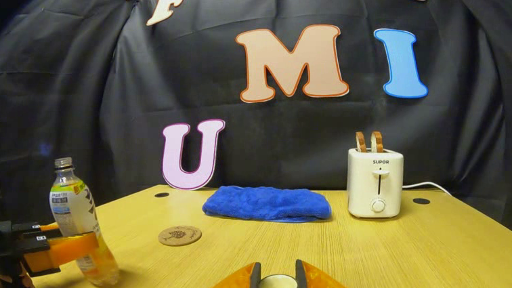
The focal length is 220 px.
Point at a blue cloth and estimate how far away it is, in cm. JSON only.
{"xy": [267, 203], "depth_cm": 56.4}
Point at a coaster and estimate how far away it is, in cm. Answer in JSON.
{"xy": [179, 235], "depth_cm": 42.0}
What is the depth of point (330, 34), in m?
0.61
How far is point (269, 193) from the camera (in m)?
0.61
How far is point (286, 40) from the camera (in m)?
0.64
